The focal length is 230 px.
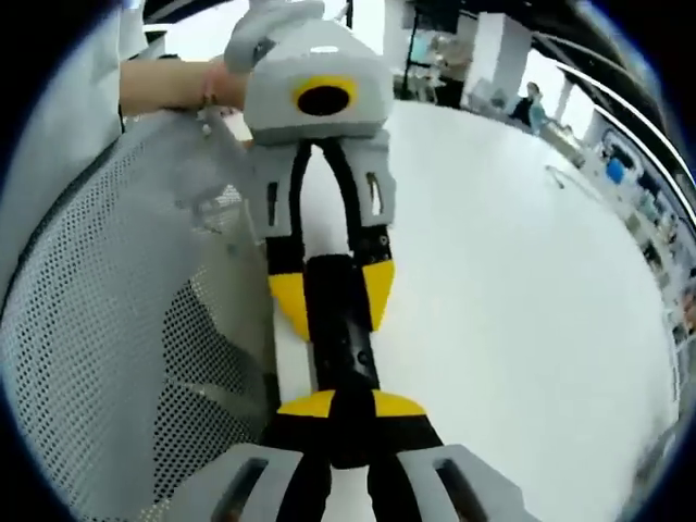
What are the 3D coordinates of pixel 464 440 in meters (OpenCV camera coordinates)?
(0.080, 0.111, 0.116)

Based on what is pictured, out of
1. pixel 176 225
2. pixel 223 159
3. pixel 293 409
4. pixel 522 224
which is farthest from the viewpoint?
pixel 522 224

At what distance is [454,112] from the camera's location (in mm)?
557

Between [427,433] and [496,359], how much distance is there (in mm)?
123

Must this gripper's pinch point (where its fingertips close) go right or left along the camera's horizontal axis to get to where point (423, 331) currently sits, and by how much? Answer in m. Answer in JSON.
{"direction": "right", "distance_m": 0.044}

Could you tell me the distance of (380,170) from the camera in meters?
0.12

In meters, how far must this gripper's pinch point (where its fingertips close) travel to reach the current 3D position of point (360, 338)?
0.02

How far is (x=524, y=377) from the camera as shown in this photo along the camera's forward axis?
137 millimetres

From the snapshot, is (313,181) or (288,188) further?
(313,181)

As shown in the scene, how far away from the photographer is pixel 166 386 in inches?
4.84

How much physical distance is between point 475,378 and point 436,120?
1.967 ft

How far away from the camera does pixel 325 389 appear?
0.12 m

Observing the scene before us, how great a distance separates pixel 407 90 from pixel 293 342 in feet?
7.55

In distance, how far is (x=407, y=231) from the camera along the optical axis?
0.721ft

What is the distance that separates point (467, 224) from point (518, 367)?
0.16m

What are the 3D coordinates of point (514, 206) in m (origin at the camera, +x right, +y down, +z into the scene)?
(0.245, -0.110, 0.264)

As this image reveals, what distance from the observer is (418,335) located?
0.530ft

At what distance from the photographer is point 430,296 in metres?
0.18

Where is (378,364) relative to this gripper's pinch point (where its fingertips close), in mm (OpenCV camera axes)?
(9, 3, 22)

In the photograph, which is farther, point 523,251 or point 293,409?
point 523,251

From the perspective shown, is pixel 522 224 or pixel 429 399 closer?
pixel 429 399

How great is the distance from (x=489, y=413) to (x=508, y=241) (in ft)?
0.62

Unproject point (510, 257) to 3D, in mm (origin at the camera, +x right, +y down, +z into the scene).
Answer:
(176, -25, 207)

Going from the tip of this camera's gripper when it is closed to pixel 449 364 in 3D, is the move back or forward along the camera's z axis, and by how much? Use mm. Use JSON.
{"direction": "forward", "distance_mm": 21}

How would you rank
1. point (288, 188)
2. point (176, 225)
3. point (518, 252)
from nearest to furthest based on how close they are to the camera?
point (288, 188), point (176, 225), point (518, 252)

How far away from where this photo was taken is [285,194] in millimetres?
120

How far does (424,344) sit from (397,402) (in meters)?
0.08
